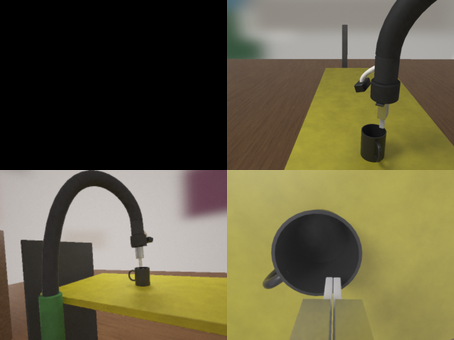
- Range to the surface at (451, 195), in mm? Just the number.
= 219
- depth of the mug seen at (314, 252)
Give it in mm. Just the number.
= 221
- distance the surface at (283, 180) and the mug seen at (314, 252)
Give it in mm. Just the number.
= 100
- Give the depth of the surface at (387, 203) relative to the camera. Give it in mm. Just the number.
= 214
